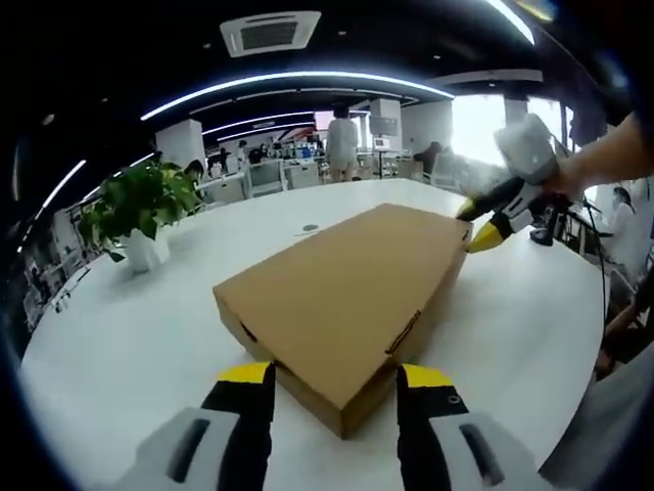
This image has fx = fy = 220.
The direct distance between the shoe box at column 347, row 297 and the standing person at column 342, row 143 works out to 2.86 metres.
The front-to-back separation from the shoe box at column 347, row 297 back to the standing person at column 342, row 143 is 2.35 metres.
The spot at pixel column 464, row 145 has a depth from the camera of 3.66 metres.
